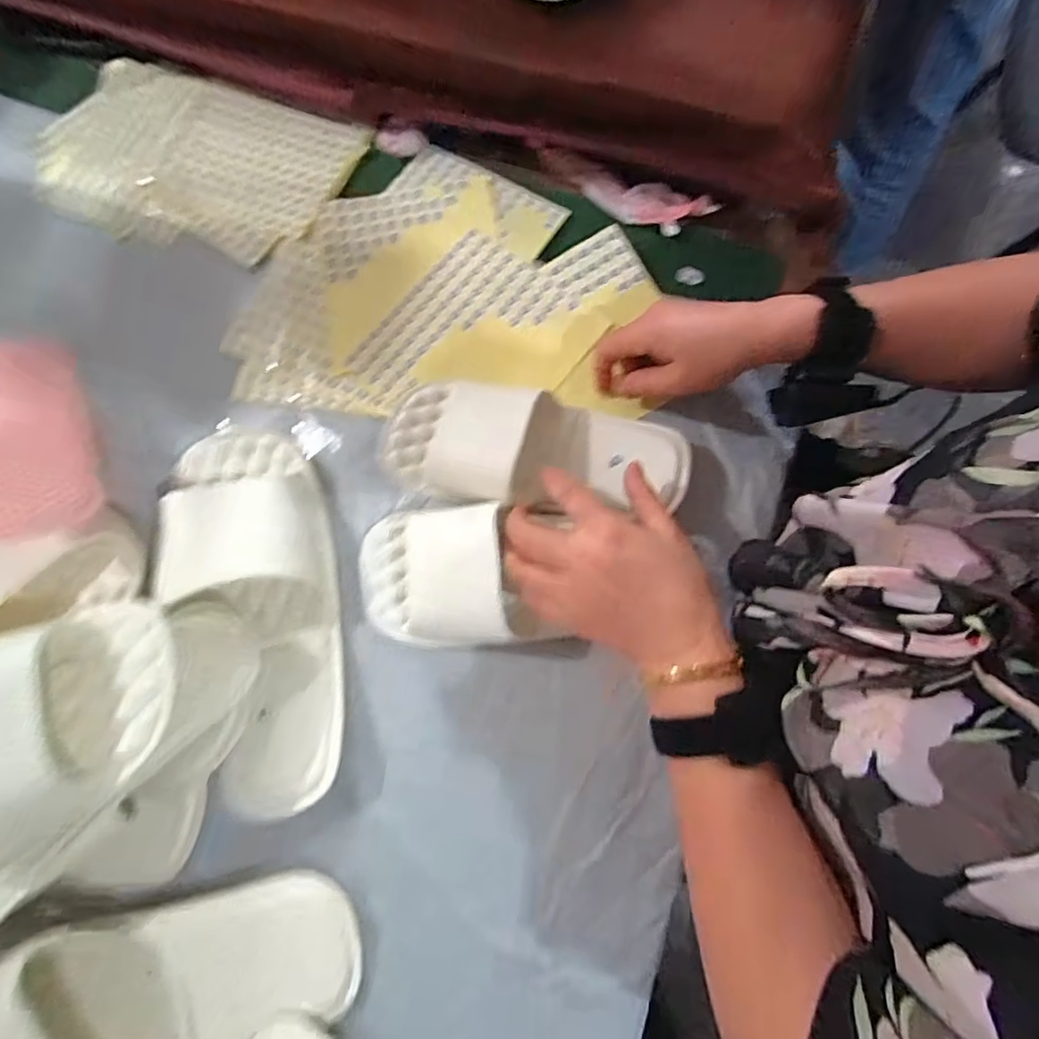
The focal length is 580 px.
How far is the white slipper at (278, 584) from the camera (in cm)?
40.7
